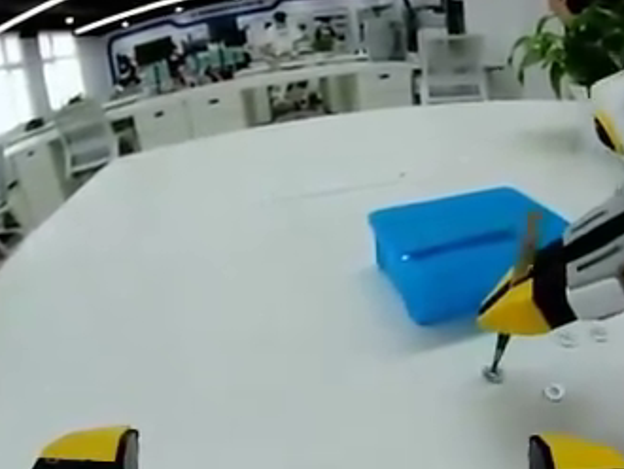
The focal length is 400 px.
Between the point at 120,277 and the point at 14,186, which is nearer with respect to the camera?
the point at 120,277

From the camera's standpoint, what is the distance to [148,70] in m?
4.808

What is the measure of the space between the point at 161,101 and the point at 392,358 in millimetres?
2656

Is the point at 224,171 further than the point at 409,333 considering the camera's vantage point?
Yes

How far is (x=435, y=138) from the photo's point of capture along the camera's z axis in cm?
77.1

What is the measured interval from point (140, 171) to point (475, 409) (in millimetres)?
865

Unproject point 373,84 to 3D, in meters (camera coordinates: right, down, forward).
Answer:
(0.410, -1.030, 2.573)

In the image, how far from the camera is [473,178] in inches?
21.88

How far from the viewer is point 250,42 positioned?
4.890 metres

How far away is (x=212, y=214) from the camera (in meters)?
0.563

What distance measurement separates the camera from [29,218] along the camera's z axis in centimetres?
265.4

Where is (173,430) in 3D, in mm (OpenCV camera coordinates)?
(-97, 133, 239)

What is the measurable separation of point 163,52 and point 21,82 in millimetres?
2187

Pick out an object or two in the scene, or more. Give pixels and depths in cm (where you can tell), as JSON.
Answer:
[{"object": "screw", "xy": [500, 335]}, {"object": "washer", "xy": [553, 396], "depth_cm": 21.4}]

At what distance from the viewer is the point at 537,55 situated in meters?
0.613

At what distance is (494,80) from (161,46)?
4190 millimetres

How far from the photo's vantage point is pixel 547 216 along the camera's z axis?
33.4cm

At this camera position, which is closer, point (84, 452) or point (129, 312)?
point (84, 452)
